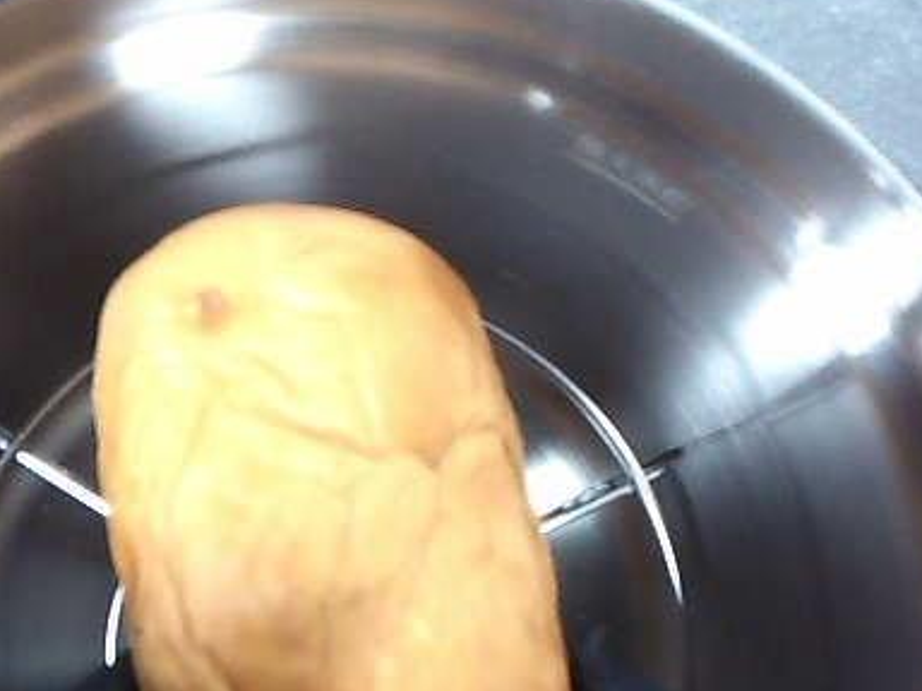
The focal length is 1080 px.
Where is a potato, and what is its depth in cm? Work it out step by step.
Pixel: (325, 598)
Endpoints: (129, 641), (553, 568)
Size in the image = √((553 - 129)² + (641 - 568)²) = 430 px
True size ≈ 4.2 cm
Depth = focal length · true size / size in the image = 1080 · 4.2 / 430 = 10.5 cm
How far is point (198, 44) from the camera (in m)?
0.119
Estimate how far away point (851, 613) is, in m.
0.125
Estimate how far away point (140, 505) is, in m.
0.103
